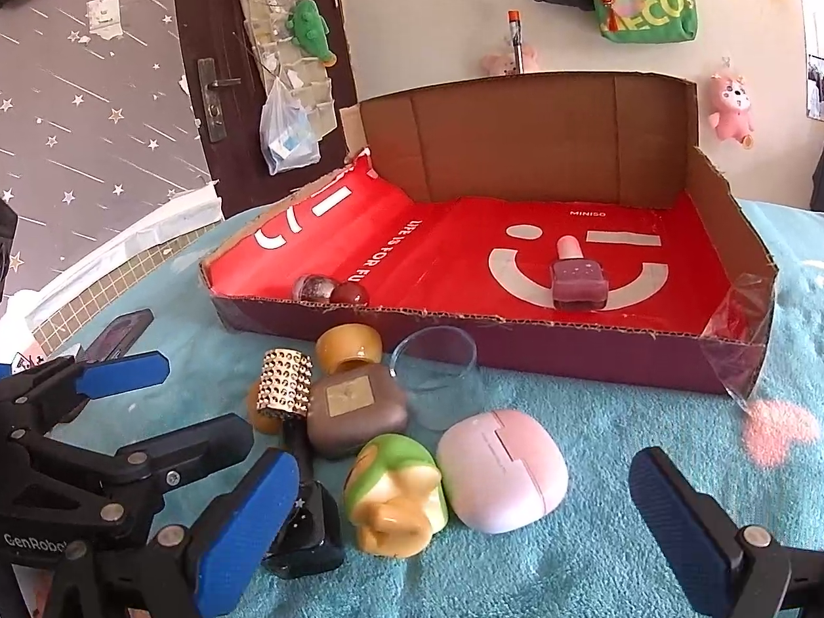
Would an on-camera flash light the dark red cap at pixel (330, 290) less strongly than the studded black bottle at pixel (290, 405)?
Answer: yes
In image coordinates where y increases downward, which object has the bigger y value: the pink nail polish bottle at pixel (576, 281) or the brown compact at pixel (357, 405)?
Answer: the brown compact
